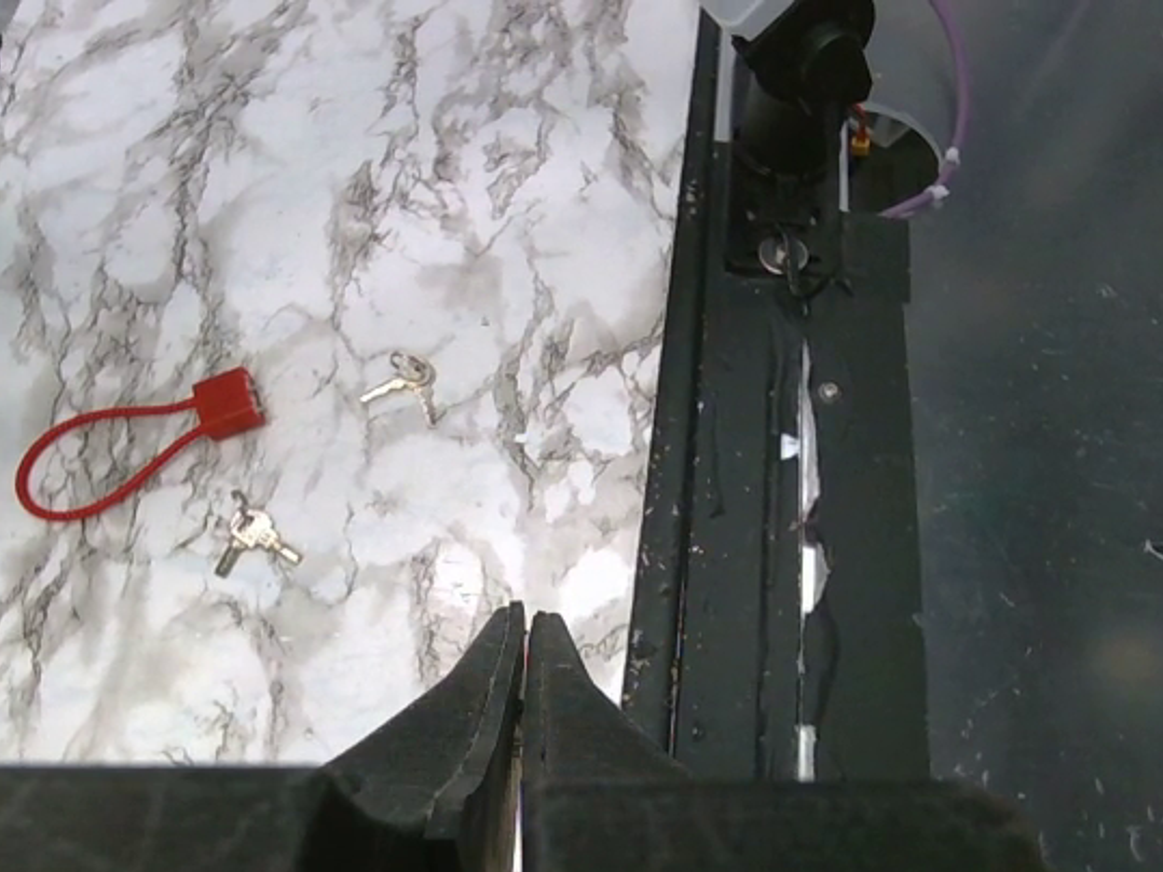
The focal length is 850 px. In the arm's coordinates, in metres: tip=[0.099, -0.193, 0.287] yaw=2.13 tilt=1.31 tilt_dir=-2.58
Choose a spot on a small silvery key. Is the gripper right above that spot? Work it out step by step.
Small silvery key: pixel (249, 527)
Spot straight below the gripper: (561, 815)
Error right in the image: about -0.169 m
Error up in the image: about 0.148 m
Image right, in the arm's axes = (cos(yaw), sin(yaw)) = (cos(2.13), sin(2.13)) = (-0.531, 0.848)
Image up, in the arm's axes = (-sin(yaw), cos(yaw)) = (-0.848, -0.531)
Move = error right * image right + error up * image up = -0.169 * (-0.531, 0.848) + 0.148 * (-0.848, -0.531) = (-0.036, -0.222) m
Target = tip + move = (0.099, -0.193) + (-0.036, -0.222) = (0.063, -0.415) m
Distance to move = sqrt((-0.036)^2 + (-0.222)^2) = 0.225 m
Lined up (within 0.02 m)? 0.225 >= 0.02, so no
